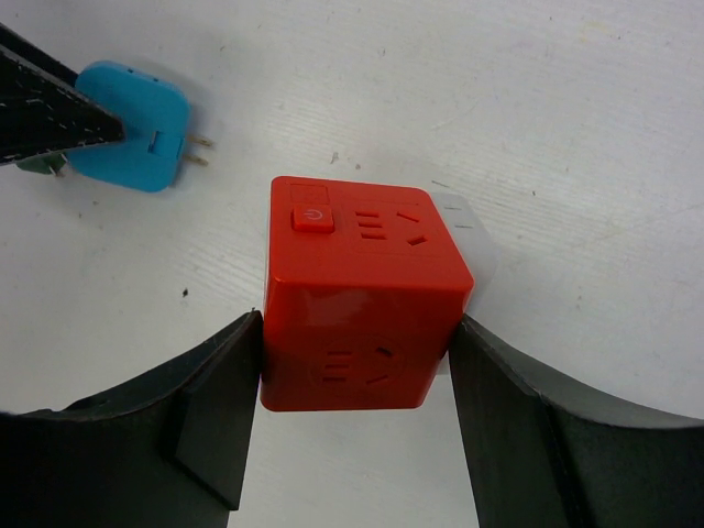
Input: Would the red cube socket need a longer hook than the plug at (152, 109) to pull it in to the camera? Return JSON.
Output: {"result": "no"}
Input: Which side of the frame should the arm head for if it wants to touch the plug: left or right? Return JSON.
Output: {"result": "left"}
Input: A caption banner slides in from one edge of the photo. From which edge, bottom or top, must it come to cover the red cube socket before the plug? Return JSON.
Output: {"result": "bottom"}
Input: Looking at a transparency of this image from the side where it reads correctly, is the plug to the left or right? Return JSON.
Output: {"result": "left"}
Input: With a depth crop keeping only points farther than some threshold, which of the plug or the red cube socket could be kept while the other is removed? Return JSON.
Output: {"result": "the plug"}
